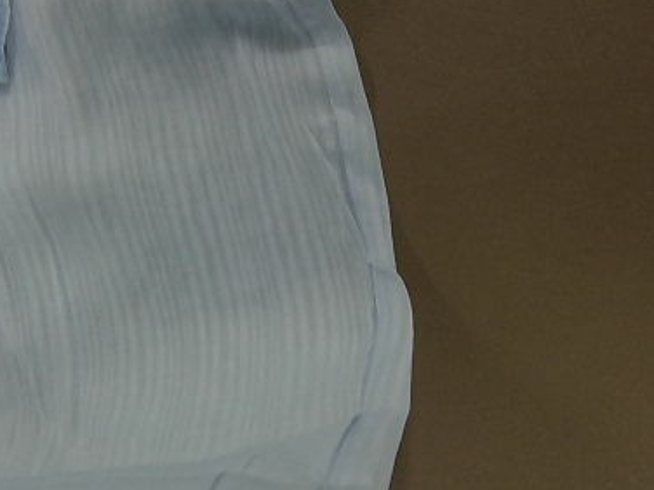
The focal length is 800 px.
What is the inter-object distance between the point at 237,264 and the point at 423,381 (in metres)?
0.078

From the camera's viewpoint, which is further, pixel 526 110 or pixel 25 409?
pixel 25 409

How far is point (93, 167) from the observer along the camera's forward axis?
0.294 meters

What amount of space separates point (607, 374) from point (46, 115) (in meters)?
0.220

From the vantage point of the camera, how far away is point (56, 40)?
0.949 ft

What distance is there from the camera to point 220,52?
28.3 centimetres

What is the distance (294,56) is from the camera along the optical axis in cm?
28.0

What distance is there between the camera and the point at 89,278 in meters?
0.300

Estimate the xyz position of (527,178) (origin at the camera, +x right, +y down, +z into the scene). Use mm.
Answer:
(67, -23, 277)

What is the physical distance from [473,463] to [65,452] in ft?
0.506

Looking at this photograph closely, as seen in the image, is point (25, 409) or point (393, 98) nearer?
point (393, 98)

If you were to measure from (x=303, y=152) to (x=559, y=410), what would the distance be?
4.90 inches

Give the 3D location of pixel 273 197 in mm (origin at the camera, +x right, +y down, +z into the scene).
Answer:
(-19, -17, 288)

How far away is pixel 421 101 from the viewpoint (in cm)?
27.9

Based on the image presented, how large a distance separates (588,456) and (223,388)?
129mm

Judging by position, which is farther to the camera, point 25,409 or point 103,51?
point 25,409

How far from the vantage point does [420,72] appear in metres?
0.278

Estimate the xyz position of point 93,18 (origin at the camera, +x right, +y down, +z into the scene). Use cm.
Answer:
(-8.5, -8.3, 28.4)

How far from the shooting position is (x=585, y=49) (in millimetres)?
270

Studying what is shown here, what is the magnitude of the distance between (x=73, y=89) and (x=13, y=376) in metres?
0.115

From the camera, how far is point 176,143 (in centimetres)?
29.0
